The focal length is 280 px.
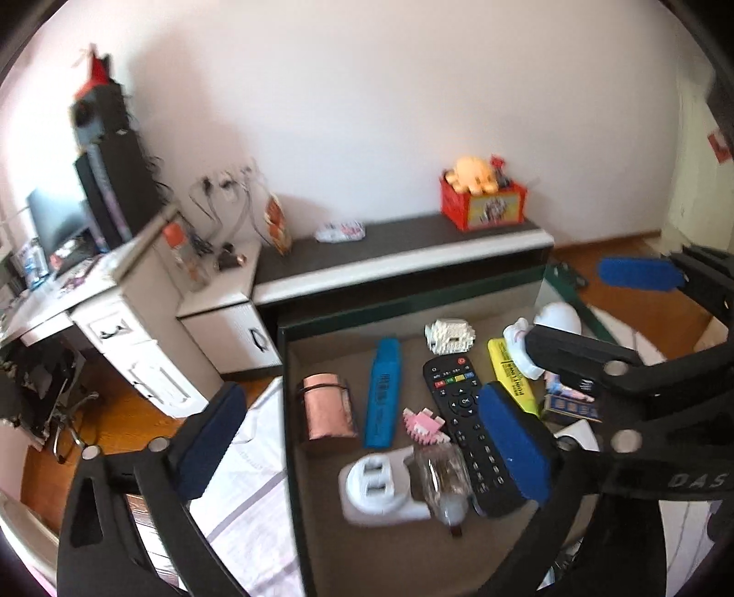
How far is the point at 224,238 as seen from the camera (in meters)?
1.076

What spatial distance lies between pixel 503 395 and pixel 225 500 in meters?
0.223

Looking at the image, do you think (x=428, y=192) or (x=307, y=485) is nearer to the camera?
(x=307, y=485)

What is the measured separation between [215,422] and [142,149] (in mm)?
1184

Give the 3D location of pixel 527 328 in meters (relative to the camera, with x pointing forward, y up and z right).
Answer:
(0.213, -0.022, 0.144)

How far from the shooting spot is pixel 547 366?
8.9 centimetres

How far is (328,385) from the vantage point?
20.3 cm

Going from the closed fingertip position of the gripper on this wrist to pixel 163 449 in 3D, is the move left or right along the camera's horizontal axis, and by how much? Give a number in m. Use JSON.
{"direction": "left", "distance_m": 0.057}

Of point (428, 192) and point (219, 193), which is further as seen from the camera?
point (428, 192)

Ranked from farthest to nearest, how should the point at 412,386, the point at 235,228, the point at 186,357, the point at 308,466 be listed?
the point at 235,228, the point at 186,357, the point at 412,386, the point at 308,466

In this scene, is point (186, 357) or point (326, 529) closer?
point (326, 529)

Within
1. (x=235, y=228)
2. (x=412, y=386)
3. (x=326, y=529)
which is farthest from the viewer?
(x=235, y=228)

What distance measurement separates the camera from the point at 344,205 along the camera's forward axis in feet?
3.652

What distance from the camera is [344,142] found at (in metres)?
0.946

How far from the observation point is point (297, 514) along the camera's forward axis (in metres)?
0.130

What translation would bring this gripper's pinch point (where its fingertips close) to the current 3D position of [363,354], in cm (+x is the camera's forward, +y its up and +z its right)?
(13.7, -1.5, 0.3)

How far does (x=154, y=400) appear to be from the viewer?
875mm

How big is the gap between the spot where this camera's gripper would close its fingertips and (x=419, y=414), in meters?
0.094

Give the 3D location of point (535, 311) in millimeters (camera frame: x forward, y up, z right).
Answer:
(276, -10, 198)

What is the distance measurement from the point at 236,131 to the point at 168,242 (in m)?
0.473

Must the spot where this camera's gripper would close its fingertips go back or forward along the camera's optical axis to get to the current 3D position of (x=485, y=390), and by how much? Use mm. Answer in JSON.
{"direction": "back", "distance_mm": 31}

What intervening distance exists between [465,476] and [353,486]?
7.9cm

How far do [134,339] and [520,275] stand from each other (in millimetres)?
969

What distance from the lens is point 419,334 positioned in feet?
0.877

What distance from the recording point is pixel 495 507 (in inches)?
5.24

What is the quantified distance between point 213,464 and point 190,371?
986mm

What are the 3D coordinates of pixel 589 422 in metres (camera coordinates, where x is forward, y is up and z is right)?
(0.156, -0.097, 0.185)
